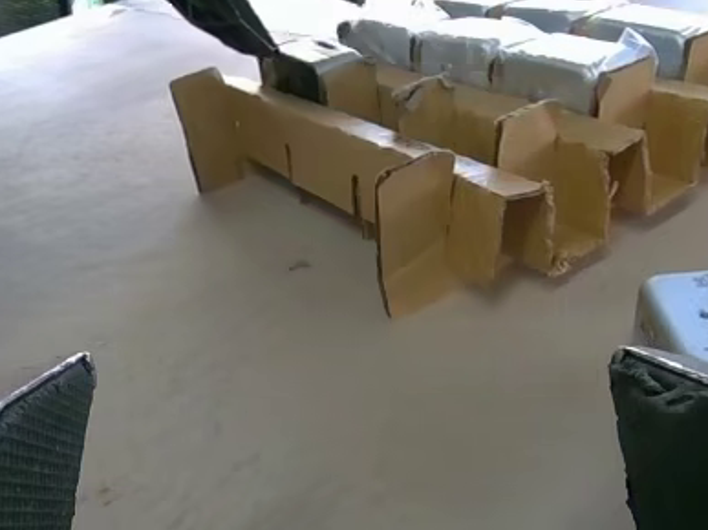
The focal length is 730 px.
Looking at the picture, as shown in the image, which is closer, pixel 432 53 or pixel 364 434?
pixel 364 434

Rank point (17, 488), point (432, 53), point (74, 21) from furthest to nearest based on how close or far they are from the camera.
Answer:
1. point (74, 21)
2. point (432, 53)
3. point (17, 488)

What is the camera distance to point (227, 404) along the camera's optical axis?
202 millimetres

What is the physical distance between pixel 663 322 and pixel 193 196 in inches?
8.43

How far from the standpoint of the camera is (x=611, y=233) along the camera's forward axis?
0.261m

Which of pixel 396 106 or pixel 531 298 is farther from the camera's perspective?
pixel 396 106

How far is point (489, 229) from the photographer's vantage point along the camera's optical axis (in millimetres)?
227

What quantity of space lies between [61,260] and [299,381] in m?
0.142

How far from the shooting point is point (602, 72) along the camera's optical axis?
259 millimetres

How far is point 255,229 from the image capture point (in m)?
0.295

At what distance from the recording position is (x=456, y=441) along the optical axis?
0.182m

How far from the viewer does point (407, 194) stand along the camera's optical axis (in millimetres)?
225

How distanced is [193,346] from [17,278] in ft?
0.345

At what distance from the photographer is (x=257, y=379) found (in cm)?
21.0

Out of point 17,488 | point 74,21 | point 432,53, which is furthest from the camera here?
point 74,21

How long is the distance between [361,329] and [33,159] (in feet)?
0.869

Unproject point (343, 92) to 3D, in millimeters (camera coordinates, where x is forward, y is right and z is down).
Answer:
(312, -5, -73)

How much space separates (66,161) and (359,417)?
271mm

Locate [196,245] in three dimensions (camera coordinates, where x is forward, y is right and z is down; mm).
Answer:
(288, -64, -8)

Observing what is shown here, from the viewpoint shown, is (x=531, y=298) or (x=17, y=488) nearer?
(x=17, y=488)

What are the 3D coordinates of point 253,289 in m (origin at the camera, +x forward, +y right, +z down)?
(0.253, -0.036, 0.009)

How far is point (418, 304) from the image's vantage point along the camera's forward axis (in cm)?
23.3

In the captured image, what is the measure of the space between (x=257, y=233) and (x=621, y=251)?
0.134 meters
